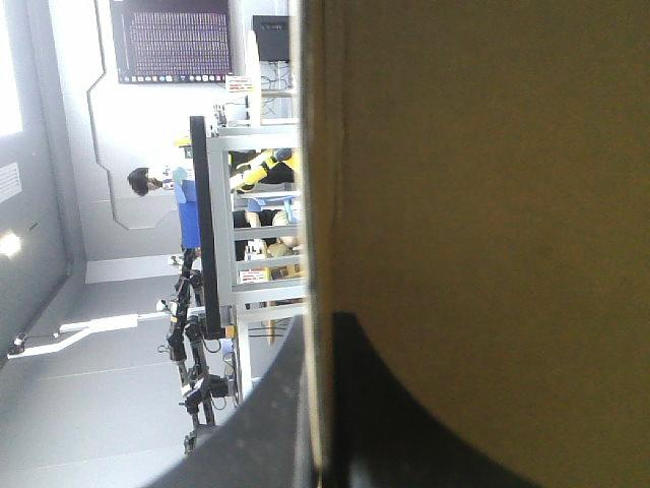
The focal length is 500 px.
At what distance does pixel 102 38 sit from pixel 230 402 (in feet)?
11.70

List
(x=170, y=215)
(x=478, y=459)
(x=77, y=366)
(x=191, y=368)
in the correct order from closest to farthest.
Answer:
1. (x=478, y=459)
2. (x=191, y=368)
3. (x=77, y=366)
4. (x=170, y=215)

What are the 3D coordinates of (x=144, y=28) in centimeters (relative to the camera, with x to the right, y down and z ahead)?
(-170.0, -183.6, 489.1)

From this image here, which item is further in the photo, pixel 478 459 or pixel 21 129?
pixel 21 129

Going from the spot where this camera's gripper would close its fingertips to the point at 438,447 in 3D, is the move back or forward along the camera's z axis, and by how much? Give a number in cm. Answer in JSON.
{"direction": "back", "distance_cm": 5.3}

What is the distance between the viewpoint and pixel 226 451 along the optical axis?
6.6 cm

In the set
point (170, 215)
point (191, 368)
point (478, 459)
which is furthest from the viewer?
point (170, 215)

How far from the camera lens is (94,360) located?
4.14 meters

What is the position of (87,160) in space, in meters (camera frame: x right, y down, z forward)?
(-2.360, -0.597, 5.127)

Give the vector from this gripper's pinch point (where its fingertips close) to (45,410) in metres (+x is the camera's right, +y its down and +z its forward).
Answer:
(-1.983, 1.345, 3.530)

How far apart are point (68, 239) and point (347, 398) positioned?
5.84 meters

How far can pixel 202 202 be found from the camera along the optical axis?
1935 mm

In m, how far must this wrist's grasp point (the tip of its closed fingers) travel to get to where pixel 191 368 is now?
3.01

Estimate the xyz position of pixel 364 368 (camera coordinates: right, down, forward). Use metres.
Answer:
(0.008, 0.027, 0.090)

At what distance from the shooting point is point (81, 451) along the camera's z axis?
10.988 feet

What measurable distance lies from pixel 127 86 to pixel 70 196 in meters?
1.26

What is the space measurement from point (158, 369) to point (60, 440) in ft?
2.73

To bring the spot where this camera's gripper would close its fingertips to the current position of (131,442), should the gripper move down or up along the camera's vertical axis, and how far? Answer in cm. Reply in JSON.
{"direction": "down", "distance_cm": 147.6}

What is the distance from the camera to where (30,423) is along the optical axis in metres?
3.54

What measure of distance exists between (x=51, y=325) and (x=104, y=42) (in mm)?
2712

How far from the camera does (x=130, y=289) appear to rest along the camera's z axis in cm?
531.0

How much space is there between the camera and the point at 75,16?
4720 mm

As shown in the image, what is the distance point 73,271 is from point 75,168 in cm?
111.6

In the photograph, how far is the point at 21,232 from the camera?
4506 millimetres

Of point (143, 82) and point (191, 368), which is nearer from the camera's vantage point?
point (191, 368)

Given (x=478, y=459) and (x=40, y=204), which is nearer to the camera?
(x=478, y=459)

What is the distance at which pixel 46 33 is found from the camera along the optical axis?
4681 mm
